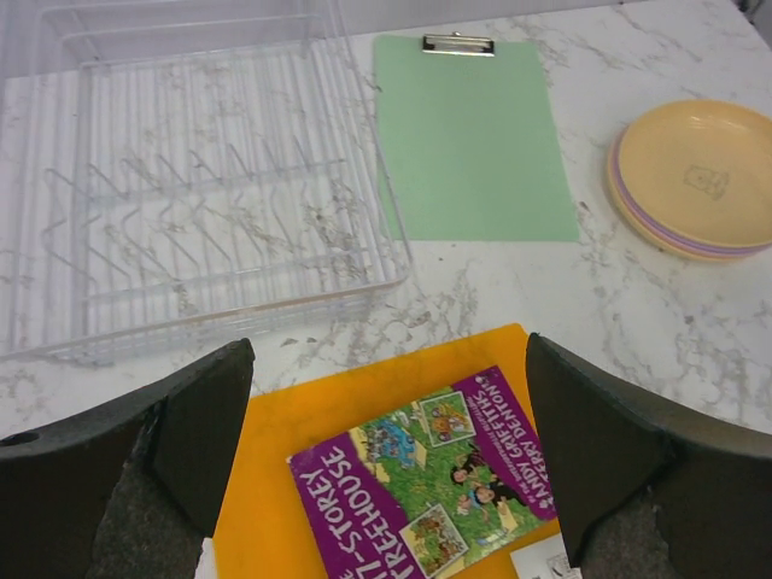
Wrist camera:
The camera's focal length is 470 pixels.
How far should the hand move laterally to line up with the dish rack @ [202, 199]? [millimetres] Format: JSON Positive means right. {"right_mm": -198}
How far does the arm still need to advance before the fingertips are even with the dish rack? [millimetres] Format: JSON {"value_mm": 309}
